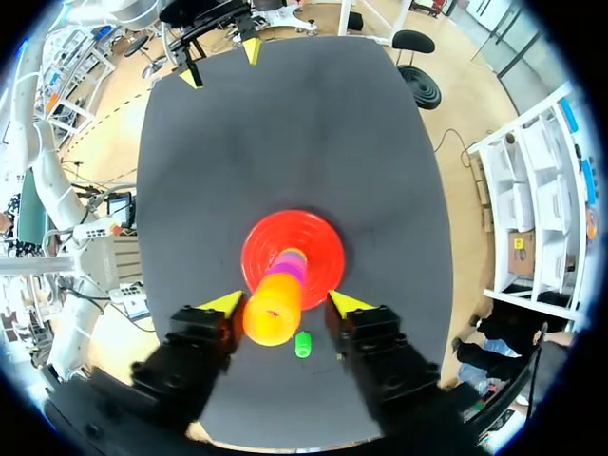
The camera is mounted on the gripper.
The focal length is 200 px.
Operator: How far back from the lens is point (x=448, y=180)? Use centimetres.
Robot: Somewhere near 101.7 cm.
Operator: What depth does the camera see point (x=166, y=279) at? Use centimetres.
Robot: Somewhere near 35.4 cm.
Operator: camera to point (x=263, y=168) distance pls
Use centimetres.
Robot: Roughly 35.1 cm.
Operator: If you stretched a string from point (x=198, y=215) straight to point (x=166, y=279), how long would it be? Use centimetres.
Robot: I'd say 16.1 cm.
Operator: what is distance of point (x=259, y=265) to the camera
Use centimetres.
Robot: The camera is 31.6 cm from point (x=259, y=265).
